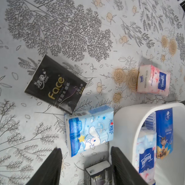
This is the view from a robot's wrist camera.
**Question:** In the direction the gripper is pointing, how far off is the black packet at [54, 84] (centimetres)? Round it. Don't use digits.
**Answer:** five centimetres

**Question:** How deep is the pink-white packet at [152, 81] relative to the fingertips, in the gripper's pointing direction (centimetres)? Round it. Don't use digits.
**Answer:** thirteen centimetres

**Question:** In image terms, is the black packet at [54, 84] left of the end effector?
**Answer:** yes

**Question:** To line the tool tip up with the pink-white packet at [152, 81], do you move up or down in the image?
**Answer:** up

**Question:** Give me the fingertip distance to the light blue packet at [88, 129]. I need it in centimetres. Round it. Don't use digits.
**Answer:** five centimetres

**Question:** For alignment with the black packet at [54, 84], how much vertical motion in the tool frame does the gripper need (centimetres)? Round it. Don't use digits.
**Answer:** up by four centimetres

